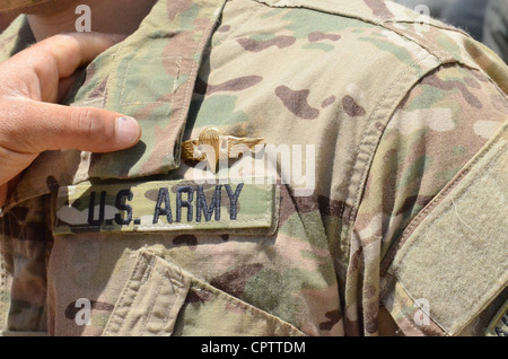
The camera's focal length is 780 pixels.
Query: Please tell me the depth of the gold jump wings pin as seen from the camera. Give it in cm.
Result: About 44.5 cm.
